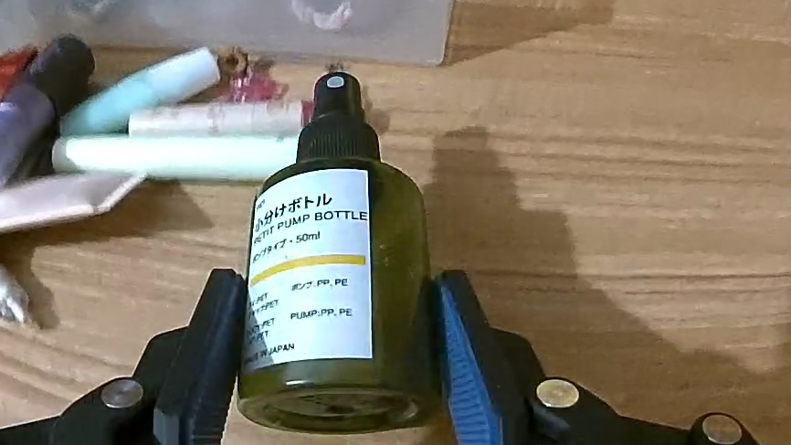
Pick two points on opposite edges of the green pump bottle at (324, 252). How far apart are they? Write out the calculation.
Real size ≈ 3.6 cm
Opposite edges: (248, 252), (427, 252)
Apparent size = 427 - 248 = 179 px
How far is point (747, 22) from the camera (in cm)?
22.2
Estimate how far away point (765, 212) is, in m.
0.153
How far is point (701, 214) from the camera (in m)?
0.159
